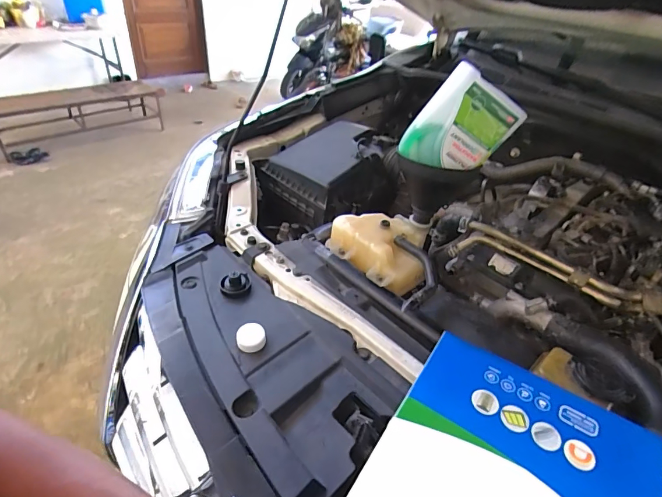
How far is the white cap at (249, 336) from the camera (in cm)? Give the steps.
Opposite edges: (250, 322), (250, 353)
True size ≈ 4.4 cm
Size in pixels = 353 − 322 = 31 px
Focal length ≈ 410 px
Distance from the camera = focal length × true size / size in pixels = 410 × 4.4 / 31 = 58.2 cm
